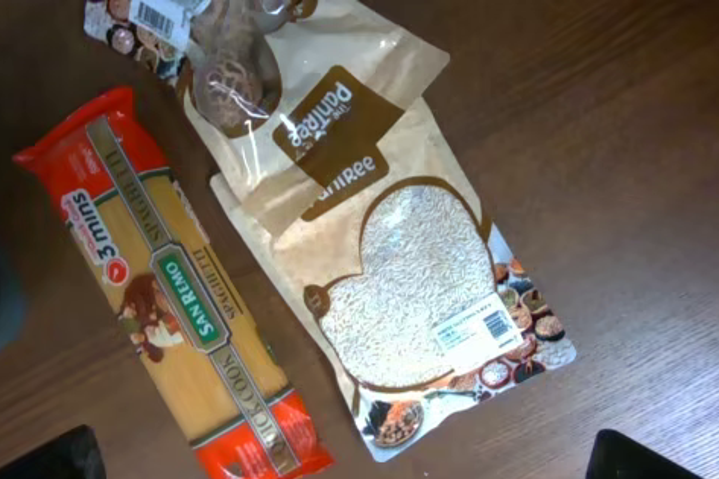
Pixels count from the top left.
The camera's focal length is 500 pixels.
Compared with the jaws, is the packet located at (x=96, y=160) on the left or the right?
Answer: Left
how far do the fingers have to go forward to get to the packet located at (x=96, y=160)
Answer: 10.7 inches
